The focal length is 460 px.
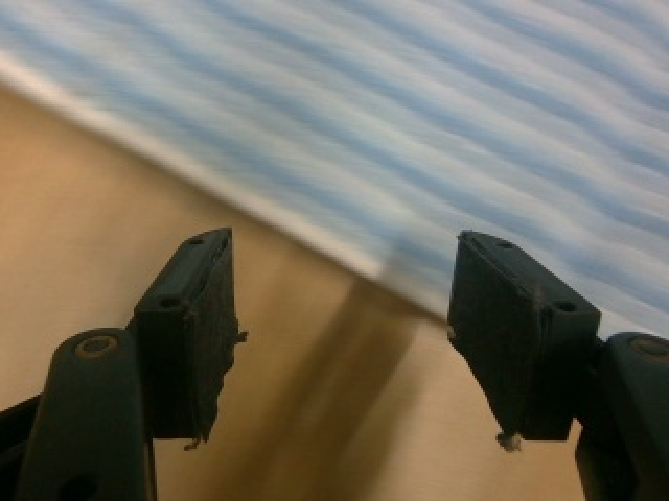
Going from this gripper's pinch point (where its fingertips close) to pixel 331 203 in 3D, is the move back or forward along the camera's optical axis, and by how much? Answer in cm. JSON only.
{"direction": "forward", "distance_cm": 2.3}

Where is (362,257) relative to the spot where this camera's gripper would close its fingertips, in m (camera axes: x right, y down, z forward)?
(0.006, -0.005, 0.021)

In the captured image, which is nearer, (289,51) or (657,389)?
(657,389)

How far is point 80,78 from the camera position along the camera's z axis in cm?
13.3

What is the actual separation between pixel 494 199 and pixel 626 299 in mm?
48

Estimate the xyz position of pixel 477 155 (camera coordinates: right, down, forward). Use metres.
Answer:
(0.044, -0.029, 0.144)

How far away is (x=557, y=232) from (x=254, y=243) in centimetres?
9.1

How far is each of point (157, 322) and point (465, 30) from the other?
0.134 metres

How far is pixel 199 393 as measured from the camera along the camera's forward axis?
0.242 ft

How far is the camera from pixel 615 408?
0.065 meters

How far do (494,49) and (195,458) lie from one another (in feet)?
0.504

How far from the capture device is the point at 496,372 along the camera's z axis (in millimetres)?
87

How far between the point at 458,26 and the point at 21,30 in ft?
0.448

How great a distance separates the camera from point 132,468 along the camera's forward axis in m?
0.048

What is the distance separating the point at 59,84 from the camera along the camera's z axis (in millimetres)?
132

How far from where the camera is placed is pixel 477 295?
9.4 centimetres

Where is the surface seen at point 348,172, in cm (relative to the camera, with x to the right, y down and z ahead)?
(0.4, -2.4, 13.8)

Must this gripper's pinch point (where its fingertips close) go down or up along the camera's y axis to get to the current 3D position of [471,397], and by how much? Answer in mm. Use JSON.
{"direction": "down", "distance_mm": 35}

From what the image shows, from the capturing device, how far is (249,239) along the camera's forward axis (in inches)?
5.20

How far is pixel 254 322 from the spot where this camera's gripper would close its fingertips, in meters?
0.032

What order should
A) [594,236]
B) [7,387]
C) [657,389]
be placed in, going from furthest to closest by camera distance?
[594,236] > [7,387] > [657,389]

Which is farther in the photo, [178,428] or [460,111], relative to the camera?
[460,111]

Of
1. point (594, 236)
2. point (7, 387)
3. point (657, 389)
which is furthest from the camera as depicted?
point (594, 236)

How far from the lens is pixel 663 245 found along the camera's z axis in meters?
0.142

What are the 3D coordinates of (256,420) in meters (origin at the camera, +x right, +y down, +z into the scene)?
(-0.022, 0.047, 0.125)

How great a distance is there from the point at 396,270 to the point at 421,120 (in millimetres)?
48

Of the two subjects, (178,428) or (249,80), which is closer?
(178,428)
